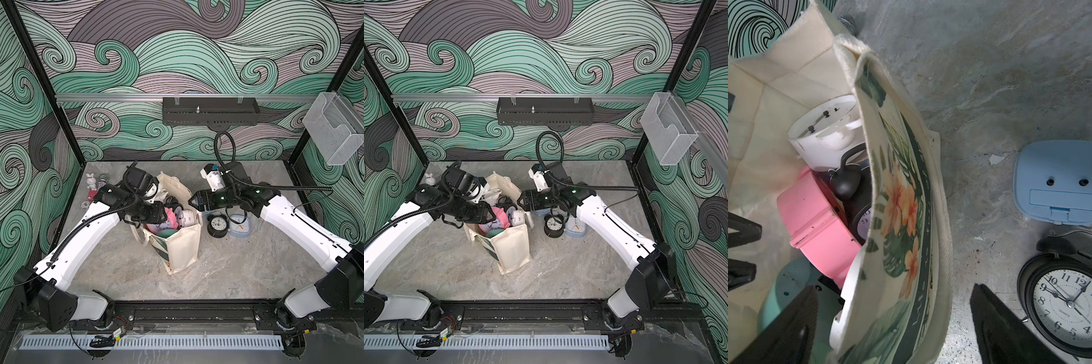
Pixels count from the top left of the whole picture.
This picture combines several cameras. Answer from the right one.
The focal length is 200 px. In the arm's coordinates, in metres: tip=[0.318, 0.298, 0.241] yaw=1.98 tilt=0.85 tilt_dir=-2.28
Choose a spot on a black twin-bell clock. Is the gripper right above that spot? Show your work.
Black twin-bell clock: pixel (1071, 304)
Spot straight below the gripper: (963, 260)
Offset right in the image ~ 0.112 m
Offset up in the image ~ -0.036 m
Image right, in the arm's axes = (cos(yaw), sin(yaw)) = (cos(1.98), sin(1.98)) = (-0.398, 0.917)
Image up, in the arm's axes = (-sin(yaw), cos(yaw)) = (-0.917, -0.398)
Move = offset right * image right + offset up * image up = 0.112 * (-0.398, 0.917) + (-0.036) * (-0.917, -0.398) = (-0.012, 0.117) m
New position = tip + move = (0.318, 0.298) + (-0.012, 0.117) = (0.306, 0.415) m
Distance to move = sqrt((-0.012)**2 + 0.117**2) = 0.118 m
Lined up (within 0.02 m)? 0.118 >= 0.02, so no
